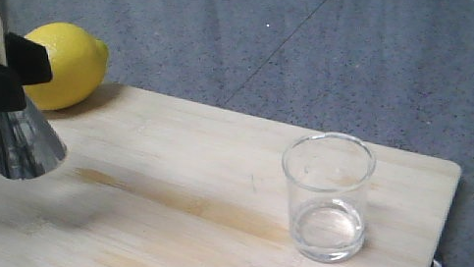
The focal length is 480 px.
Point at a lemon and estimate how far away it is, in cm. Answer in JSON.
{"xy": [79, 55], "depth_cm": 39.0}
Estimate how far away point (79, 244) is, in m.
0.305
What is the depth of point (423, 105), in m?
0.417
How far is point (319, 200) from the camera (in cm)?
25.0
